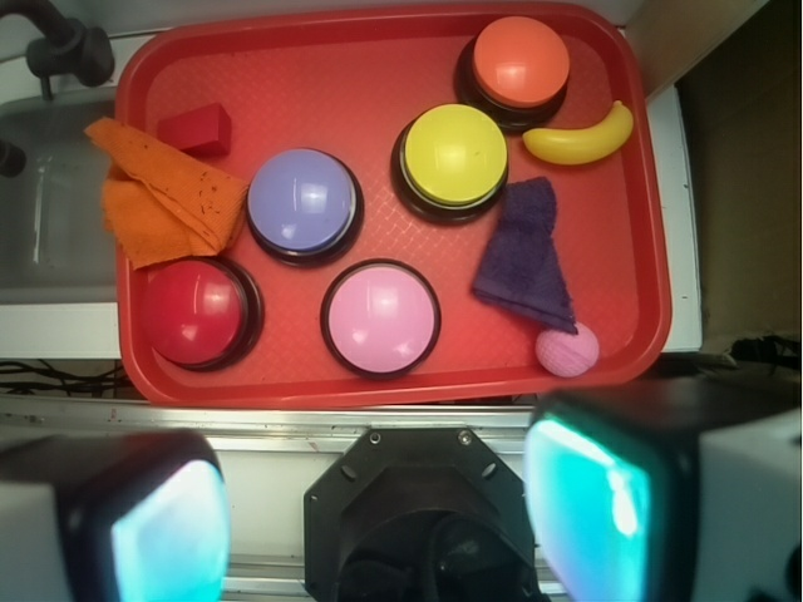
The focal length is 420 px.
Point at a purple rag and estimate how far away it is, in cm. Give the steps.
Pixel: (520, 276)
Edges: (505, 191), (526, 316)
Size in the image = √((526 - 505)² + (316 - 191)²) = 127 px
Physical size ≈ 9.1 cm
Depth = focal length · physical size / size in the image = 420 · 9.1 / 127 = 30.1 cm
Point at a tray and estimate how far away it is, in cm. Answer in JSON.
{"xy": [333, 82], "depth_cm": 32.2}
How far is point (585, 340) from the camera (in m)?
0.275
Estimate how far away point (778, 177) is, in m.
0.252
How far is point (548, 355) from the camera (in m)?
0.283
